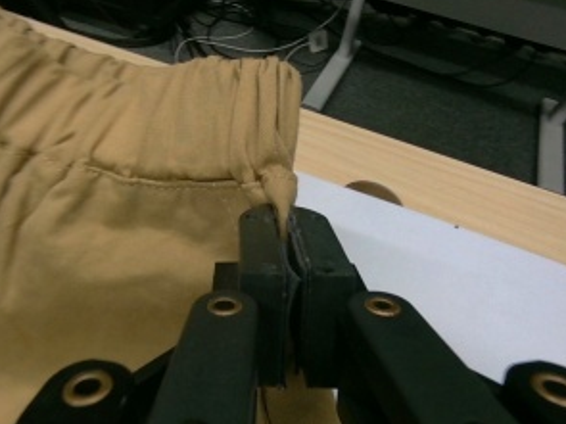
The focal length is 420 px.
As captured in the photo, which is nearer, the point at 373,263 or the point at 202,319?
the point at 202,319

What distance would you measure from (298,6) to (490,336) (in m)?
1.88

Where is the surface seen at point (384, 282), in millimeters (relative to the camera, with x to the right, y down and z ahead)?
(60, 42, 254)

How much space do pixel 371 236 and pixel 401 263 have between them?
0.03 meters

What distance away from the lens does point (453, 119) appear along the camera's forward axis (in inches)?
59.27

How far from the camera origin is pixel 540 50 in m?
1.86

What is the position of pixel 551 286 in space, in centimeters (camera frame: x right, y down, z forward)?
(16.3, 4.6, 26.8)

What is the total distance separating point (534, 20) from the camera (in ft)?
4.51

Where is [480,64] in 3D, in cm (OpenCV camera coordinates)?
(79.0, -59.5, 175.5)

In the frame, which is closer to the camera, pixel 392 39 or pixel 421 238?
pixel 421 238

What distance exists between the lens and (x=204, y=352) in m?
0.06

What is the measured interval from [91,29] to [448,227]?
1643 mm

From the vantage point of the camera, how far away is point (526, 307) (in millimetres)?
256

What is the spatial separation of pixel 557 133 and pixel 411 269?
4.930 ft

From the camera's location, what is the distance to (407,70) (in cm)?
166.4

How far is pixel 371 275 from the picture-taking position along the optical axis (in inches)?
10.06

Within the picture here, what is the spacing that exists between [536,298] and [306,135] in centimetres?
20.4

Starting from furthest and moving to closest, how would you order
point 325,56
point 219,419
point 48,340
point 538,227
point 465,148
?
1. point 325,56
2. point 465,148
3. point 538,227
4. point 48,340
5. point 219,419

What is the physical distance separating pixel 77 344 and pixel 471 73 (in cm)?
184.1

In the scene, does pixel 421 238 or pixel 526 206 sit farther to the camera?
pixel 526 206

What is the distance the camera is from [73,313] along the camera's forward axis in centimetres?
16.7

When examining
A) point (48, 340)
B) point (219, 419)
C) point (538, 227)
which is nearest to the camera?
point (219, 419)

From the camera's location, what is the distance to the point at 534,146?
1.46 m
